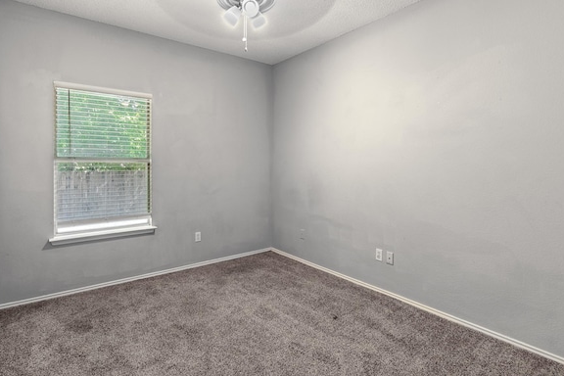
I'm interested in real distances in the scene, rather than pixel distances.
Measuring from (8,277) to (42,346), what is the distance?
97 centimetres

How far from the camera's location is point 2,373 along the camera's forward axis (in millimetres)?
1796

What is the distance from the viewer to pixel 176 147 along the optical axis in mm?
3548

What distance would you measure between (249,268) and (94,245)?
1.65 meters

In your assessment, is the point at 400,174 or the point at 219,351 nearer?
the point at 219,351

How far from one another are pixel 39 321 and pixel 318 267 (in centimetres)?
270

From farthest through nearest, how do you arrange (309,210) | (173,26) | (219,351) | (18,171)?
1. (309,210)
2. (173,26)
3. (18,171)
4. (219,351)

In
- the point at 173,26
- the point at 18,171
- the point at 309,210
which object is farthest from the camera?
the point at 309,210

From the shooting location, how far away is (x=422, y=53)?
8.89 feet

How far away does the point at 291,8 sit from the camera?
2.77 metres

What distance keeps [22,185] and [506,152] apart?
3852 mm

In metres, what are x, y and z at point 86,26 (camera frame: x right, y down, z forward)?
(-1.86, -1.53, 2.92)

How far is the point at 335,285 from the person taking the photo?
326 centimetres

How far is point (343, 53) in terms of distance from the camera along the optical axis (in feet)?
11.1

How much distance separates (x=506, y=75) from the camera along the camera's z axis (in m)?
2.23

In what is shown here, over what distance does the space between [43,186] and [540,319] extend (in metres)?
3.99

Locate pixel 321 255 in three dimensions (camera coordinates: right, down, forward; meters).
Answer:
(0.46, 0.79, 3.76)

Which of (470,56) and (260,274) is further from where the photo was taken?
(260,274)

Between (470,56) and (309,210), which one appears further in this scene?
(309,210)

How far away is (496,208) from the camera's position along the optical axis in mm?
2306

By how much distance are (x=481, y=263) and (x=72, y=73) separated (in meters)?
3.82

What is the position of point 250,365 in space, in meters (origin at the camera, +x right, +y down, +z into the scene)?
(-0.20, 1.09, 1.94)

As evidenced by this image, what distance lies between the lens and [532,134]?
2.13m
